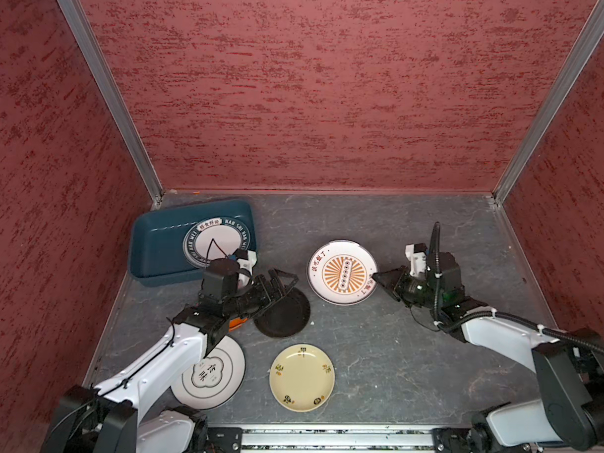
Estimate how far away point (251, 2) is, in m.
0.817
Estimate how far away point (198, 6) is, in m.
0.826
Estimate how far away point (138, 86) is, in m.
0.988
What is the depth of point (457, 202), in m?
1.239
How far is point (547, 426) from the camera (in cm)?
48.2
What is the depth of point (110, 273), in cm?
100.5
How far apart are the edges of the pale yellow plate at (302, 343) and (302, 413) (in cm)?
15.4
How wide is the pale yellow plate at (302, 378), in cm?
15.8
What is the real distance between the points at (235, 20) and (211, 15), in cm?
5.6
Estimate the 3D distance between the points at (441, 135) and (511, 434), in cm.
80.5
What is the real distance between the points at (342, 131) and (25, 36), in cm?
76.1
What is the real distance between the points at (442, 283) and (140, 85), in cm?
92.0
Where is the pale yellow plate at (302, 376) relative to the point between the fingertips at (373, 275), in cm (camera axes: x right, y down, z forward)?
-17.5, 23.3, -5.1
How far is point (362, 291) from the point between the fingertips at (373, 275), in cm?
5.0
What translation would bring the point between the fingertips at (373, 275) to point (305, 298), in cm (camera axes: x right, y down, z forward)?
-17.1, 7.3, 7.5
